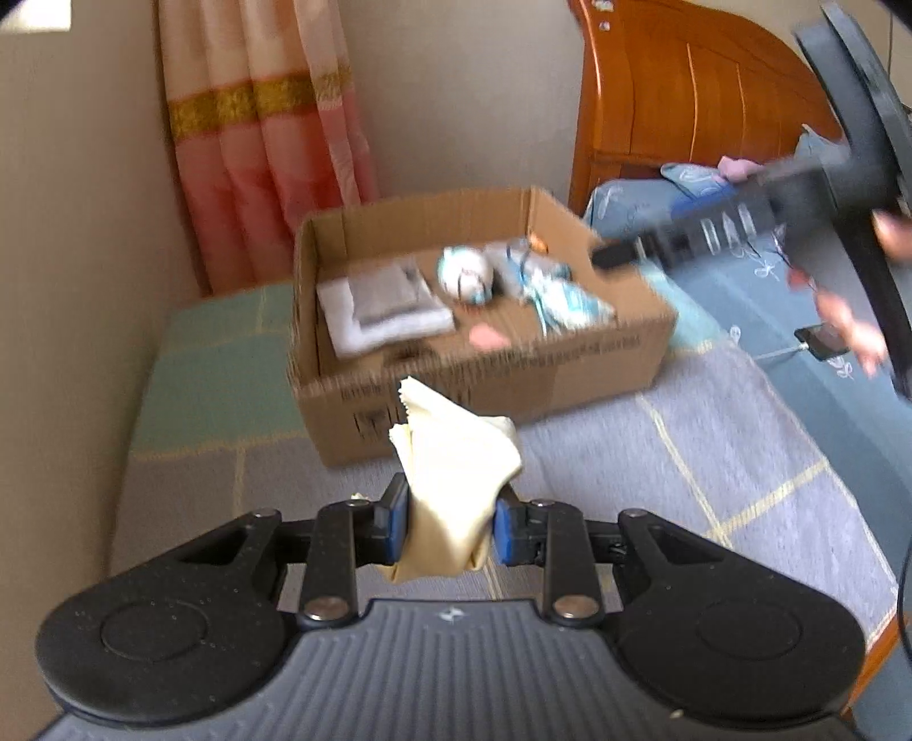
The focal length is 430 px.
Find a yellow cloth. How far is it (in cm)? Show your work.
Pixel: (456, 479)
Edges: (451, 576), (457, 405)
Size in the image = sqrt((457 - 451)^2 + (576 - 405)^2) = 171 px
True size: about 5.6 cm
Depth = focal length * true size / size in the image = 430 * 5.6 / 171 = 14.1 cm
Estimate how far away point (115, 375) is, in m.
0.298
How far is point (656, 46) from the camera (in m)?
0.778
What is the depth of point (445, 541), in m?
0.128
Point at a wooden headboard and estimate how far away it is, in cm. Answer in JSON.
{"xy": [696, 97], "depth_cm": 87.4}
